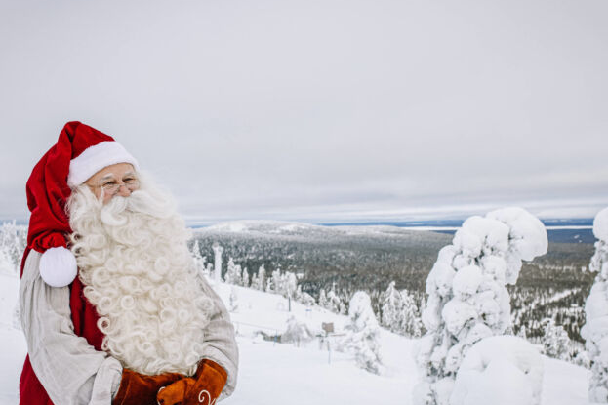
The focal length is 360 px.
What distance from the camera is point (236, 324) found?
1648 inches

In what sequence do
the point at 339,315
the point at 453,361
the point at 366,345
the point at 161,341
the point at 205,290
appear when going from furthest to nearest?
1. the point at 339,315
2. the point at 366,345
3. the point at 453,361
4. the point at 205,290
5. the point at 161,341

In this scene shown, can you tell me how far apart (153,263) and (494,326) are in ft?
33.1

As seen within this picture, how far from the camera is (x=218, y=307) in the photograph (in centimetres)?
239

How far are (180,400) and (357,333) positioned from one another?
26.9 metres

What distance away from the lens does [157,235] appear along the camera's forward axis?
2214 mm

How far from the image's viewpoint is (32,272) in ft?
6.11

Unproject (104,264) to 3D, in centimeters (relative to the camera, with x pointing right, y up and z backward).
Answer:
(-111, -35, -201)

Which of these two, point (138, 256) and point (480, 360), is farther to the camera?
point (480, 360)

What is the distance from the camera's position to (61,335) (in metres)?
1.70

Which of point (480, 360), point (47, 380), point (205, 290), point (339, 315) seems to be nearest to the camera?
point (47, 380)

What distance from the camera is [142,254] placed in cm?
213

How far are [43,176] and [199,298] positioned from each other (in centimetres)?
112

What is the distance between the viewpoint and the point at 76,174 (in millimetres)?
2170

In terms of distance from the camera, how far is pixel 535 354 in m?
6.50

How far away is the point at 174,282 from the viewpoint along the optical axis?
2.19 m

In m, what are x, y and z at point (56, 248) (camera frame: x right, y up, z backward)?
(-1.26, -0.24, -1.84)

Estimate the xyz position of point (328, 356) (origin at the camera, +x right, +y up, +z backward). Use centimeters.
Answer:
(179, -1121, -2571)

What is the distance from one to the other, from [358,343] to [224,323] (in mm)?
26426

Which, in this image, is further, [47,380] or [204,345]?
[204,345]

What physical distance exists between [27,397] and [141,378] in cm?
63

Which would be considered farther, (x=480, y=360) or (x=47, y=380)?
(x=480, y=360)

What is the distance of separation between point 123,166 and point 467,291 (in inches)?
374
